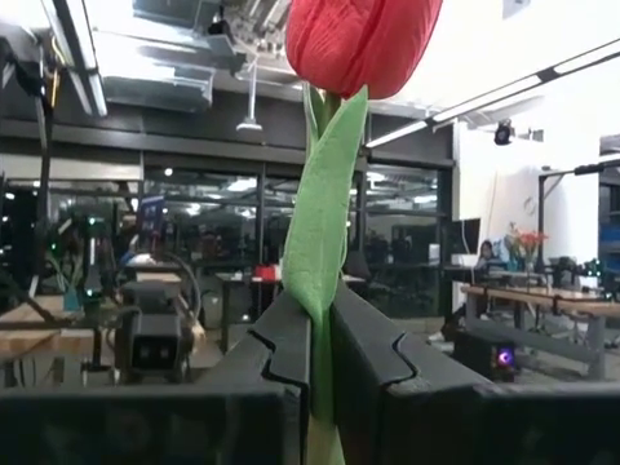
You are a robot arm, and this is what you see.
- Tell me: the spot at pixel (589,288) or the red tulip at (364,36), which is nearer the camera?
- Looks like the red tulip at (364,36).
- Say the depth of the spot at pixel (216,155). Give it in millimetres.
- 4826 mm.
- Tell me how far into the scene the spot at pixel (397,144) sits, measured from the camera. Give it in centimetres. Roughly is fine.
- I'd estimate 540 cm.
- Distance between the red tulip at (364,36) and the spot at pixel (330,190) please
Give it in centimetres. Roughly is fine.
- Roughly 4 cm in a straight line.
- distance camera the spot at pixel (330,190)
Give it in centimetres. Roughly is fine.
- It's roughly 9 cm from the lens.
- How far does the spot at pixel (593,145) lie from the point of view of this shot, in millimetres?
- Roughly 5156 mm.
